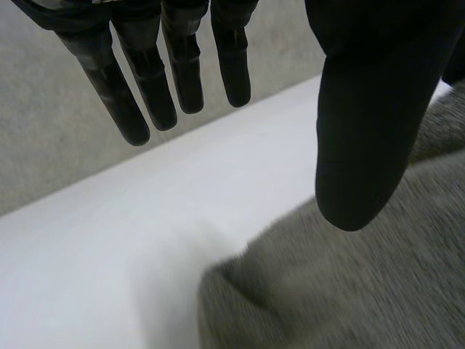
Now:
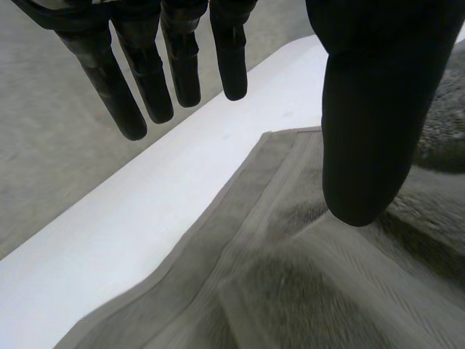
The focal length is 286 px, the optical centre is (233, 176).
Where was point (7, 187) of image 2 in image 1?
[65, 136]
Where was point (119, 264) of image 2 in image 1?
[142, 218]
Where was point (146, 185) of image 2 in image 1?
[180, 162]
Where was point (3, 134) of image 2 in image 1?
[74, 91]
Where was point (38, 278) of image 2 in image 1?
[72, 216]
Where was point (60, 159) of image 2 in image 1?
[113, 123]
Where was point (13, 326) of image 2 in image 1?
[46, 247]
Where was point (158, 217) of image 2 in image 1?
[185, 188]
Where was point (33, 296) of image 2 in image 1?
[66, 228]
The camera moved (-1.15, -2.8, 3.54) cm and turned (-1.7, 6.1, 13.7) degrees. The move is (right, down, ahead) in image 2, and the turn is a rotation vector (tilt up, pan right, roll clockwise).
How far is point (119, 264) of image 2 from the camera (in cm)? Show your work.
Same point in image 1: (142, 218)
Lens distortion: small
Without the rotation = (142, 218) rotated by (1.7, -6.1, -13.7) degrees = (120, 236)
Disparity in y = 236 - 264 = -28 px
Pixels from centre = 236 - 176 = 60 px
Depth = (focal length * move down - pixels from centre * move ahead) / disparity = (286 * (-2.8) - 60 * 3.54) / (-28) = (-800.8 - 212.4) / (-28) = -1013.2 / (-28) = 36.2 cm
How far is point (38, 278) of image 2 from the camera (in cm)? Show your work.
Same point in image 1: (72, 216)
Lens distortion: small
Without the rotation = (72, 216) rotated by (1.7, -6.1, -13.7) degrees = (45, 253)
Disparity in y = 253 - 278 = -25 px
Pixels from centre = 253 - 176 = 77 px
Depth = (focal length * move down - pixels from centre * move ahead) / disparity = (286 * (-2.8) - 77 * 3.54) / (-25) = (-800.8 - 272.58) / (-25) = -1073.38 / (-25) = 42.9 cm
